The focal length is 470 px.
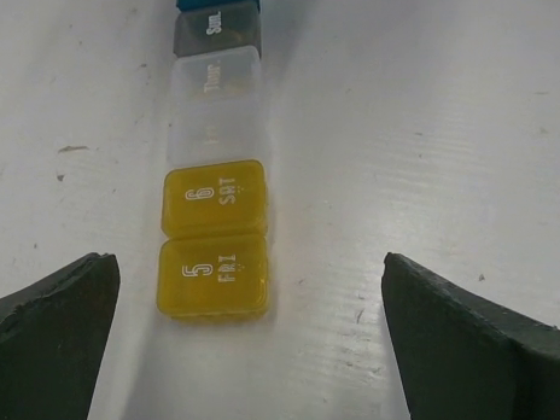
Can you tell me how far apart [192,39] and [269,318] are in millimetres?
129

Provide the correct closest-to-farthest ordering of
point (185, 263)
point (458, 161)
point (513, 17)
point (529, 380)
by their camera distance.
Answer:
point (529, 380) < point (185, 263) < point (458, 161) < point (513, 17)

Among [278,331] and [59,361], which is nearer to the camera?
[59,361]

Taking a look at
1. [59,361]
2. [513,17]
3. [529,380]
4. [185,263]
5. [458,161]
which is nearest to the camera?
[529,380]

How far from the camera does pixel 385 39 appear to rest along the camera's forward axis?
0.22 m

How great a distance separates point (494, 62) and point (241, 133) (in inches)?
4.48

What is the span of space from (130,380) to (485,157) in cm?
16.5

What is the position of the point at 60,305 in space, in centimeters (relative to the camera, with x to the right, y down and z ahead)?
(-5.0, 2.2, 10.5)

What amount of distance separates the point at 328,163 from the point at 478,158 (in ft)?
0.19

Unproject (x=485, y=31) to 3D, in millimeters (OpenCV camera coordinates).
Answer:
(91, -79, 215)

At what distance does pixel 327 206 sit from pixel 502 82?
0.298 ft

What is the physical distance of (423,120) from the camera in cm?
20.3

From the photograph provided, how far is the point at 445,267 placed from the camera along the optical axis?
178 millimetres

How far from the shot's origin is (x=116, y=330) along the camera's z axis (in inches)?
7.45

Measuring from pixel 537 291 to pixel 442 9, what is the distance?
0.13 meters

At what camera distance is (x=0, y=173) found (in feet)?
0.76

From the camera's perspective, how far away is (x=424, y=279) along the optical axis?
0.12 m

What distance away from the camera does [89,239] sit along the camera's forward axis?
208mm

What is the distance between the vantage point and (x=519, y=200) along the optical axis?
0.601ft

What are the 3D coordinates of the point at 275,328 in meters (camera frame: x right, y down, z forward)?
(-0.002, 0.045, 0.179)

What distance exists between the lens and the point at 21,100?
0.25 m

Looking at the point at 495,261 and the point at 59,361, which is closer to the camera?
the point at 59,361

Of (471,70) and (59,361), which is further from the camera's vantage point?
(471,70)
